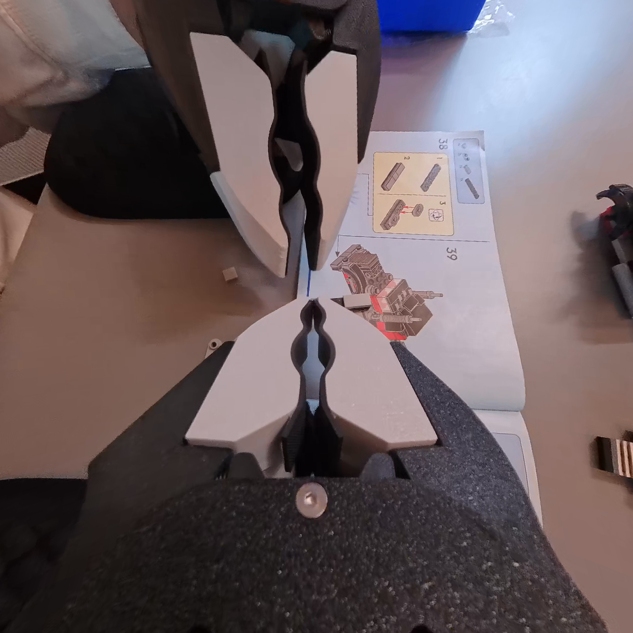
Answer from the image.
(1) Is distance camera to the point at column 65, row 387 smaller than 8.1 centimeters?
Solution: no
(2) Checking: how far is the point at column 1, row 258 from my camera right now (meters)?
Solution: 0.176 meters
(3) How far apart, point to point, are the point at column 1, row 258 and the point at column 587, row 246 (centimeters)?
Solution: 38.2 centimeters
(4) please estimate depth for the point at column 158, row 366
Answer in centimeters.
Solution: 15.7 centimeters
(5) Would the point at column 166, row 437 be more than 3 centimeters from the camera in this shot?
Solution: yes
